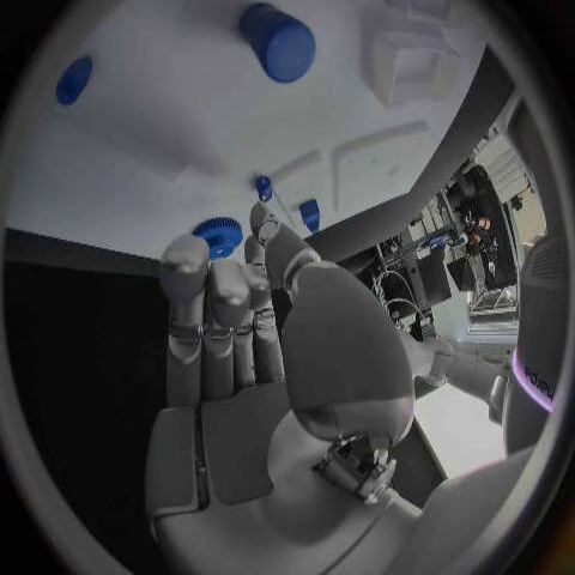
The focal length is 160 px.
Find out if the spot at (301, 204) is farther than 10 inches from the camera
No.
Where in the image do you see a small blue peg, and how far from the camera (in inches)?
(264, 186), 5.0 inches
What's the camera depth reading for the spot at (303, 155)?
4.8 inches.
